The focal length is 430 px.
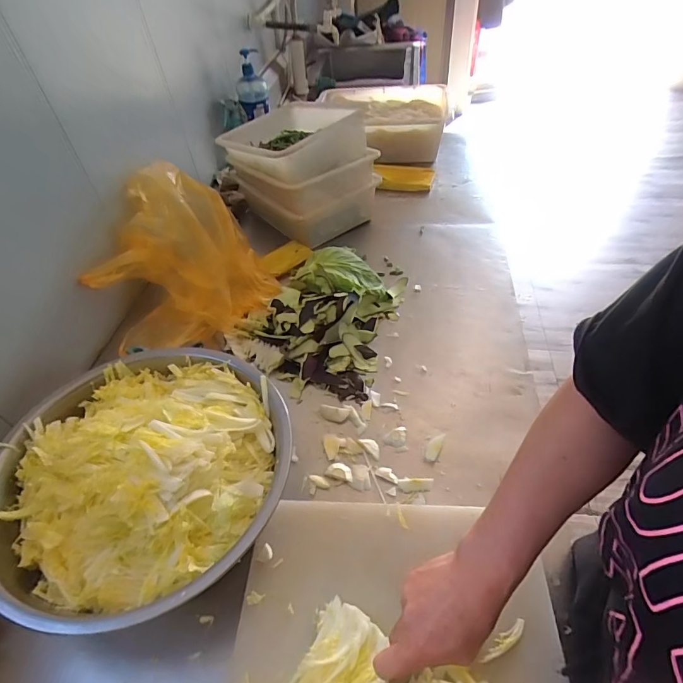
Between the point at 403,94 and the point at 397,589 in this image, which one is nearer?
the point at 397,589

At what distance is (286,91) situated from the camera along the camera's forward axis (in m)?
1.604

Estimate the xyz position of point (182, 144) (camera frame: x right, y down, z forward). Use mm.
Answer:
(-402, -498, 1100)

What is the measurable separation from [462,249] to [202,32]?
829mm

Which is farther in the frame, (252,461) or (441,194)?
(441,194)

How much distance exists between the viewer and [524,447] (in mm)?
386

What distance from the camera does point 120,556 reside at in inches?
18.70

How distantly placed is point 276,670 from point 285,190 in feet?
2.563

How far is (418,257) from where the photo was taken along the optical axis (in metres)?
0.951

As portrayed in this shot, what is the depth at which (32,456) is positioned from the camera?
56.0 cm

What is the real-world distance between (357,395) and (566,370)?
4.291 ft

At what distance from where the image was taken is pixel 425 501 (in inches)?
23.00

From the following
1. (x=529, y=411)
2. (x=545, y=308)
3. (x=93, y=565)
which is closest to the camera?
(x=93, y=565)

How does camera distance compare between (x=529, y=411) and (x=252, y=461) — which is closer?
(x=252, y=461)

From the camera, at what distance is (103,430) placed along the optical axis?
0.515 m

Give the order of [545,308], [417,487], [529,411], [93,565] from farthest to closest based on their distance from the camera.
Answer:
[545,308]
[529,411]
[417,487]
[93,565]

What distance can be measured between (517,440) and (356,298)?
0.349m

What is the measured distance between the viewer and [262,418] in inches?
23.39

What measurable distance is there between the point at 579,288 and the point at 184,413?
190.9cm

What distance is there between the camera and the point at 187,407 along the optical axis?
0.576m

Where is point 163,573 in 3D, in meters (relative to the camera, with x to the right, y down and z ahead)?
(-0.192, 0.251, 0.469)

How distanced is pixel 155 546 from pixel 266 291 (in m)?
0.472

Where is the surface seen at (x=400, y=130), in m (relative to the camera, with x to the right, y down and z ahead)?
(0.155, -0.556, 1.142)
